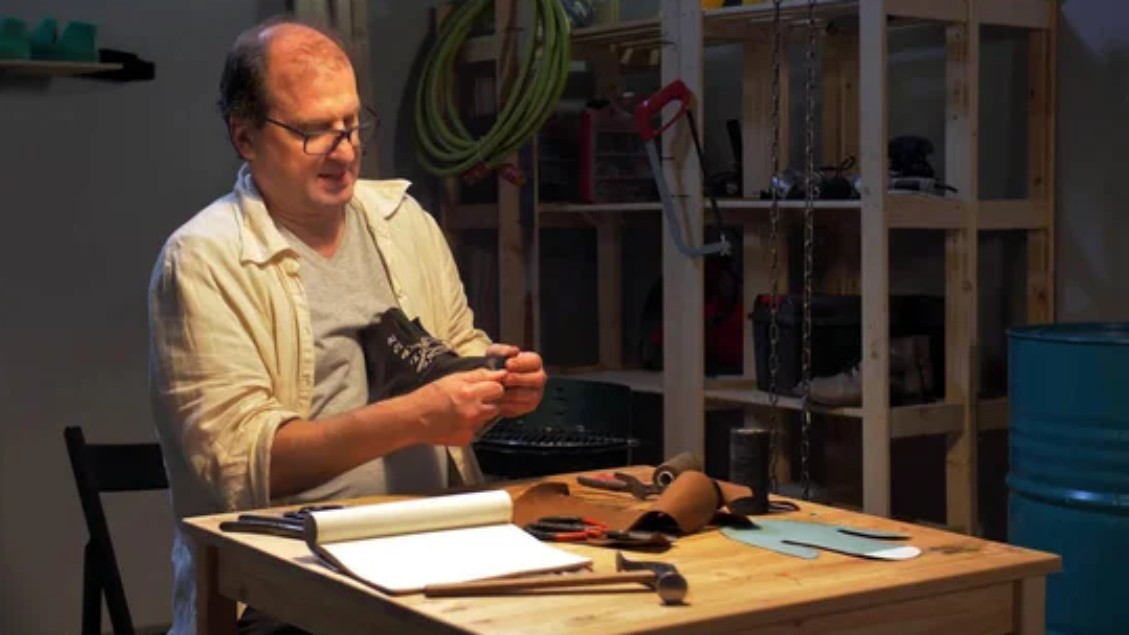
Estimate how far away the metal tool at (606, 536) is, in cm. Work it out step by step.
Edges: (522, 526), (670, 540)
Physical size parallel to the image plane ≈ 19.3 cm
Size in the image = √((670 − 522)² + (540 − 526)²) = 149 px
Focal length ≈ 1600 px
Depth = focal length × physical size / size in the image = 1600 × 19.3 / 149 = 207.2 cm
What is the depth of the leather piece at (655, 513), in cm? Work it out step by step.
Edges: (512, 510), (749, 495)
Physical size parallel to the image plane ≈ 31.7 cm
Size in the image = √((749 − 512)² + (510 − 495)²) = 237 px
Depth = focal length × physical size / size in the image = 1600 × 31.7 / 237 = 214.0 cm
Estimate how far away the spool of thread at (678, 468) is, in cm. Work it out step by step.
Edges: (652, 482), (699, 458)
Physical size parallel to the image plane ≈ 7.8 cm
Size in the image = √((699 − 652)² + (482 − 458)²) = 53 px
Depth = focal length × physical size / size in the image = 1600 × 7.8 / 53 = 235.5 cm
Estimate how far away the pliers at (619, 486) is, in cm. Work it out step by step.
Edges: (578, 475), (660, 494)
Physical size parallel to the image plane ≈ 12.5 cm
Size in the image = √((660 − 578)² + (494 − 475)²) = 84 px
Depth = focal length × physical size / size in the image = 1600 × 12.5 / 84 = 238.1 cm
